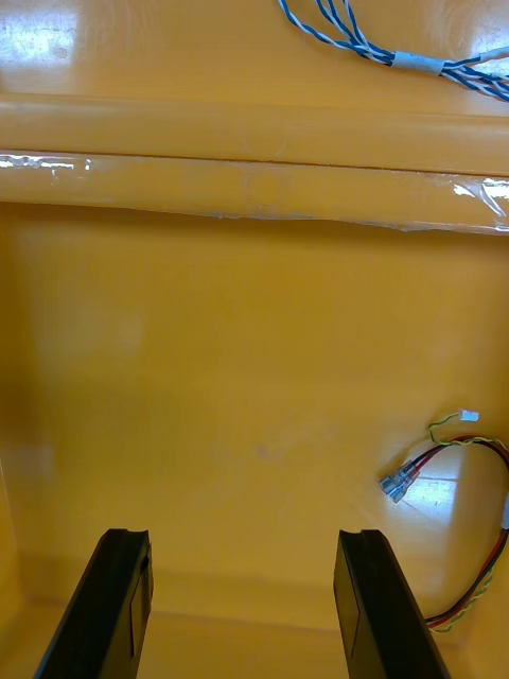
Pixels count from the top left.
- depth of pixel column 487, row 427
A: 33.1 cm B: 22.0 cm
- B
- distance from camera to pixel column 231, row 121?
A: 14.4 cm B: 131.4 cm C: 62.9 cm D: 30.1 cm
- A
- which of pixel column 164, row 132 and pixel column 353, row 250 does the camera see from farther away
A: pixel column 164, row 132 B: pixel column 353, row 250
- B
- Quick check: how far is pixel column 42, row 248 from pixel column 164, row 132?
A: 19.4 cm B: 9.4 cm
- B
